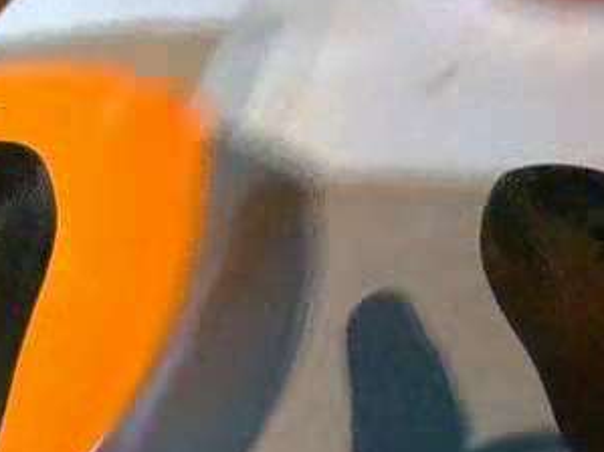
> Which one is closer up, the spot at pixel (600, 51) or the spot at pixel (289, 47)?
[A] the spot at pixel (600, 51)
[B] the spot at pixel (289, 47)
[A]
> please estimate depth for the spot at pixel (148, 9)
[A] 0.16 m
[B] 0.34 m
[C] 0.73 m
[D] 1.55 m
[B]
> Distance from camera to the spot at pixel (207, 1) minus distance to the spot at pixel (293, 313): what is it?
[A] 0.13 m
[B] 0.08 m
[A]
